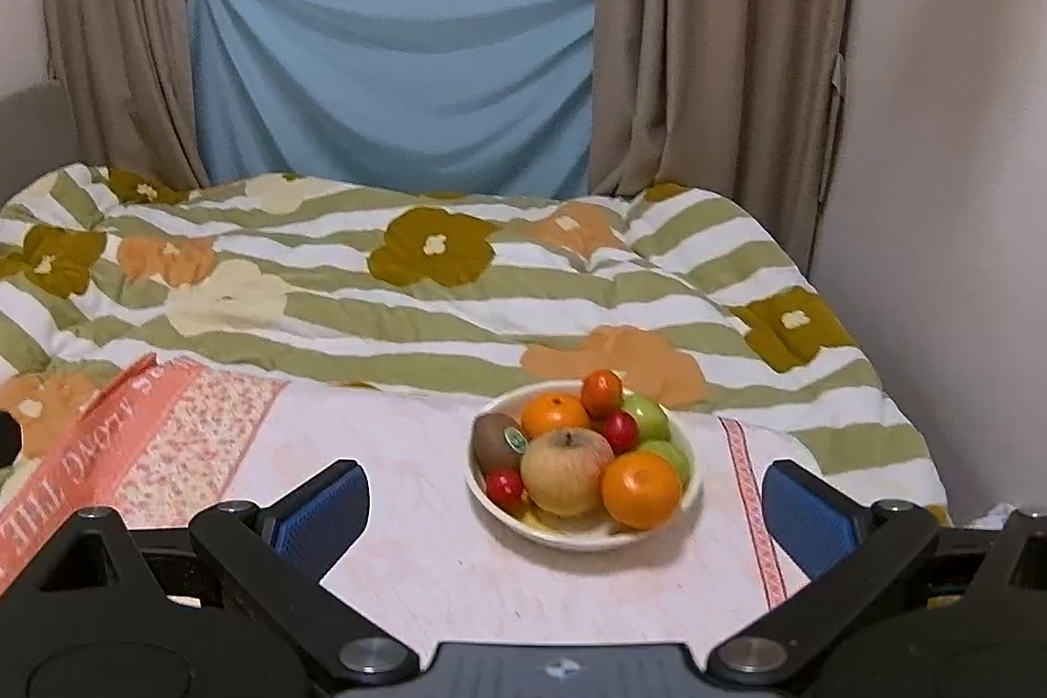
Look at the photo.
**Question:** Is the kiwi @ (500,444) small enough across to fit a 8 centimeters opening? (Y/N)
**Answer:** Y

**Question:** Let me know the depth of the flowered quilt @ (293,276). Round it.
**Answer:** 115 centimeters

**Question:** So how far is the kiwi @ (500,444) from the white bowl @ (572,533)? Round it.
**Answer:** 9 centimeters

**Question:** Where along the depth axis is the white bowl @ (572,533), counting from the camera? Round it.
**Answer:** 49 centimeters

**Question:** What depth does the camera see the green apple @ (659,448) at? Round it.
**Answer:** 51 centimeters

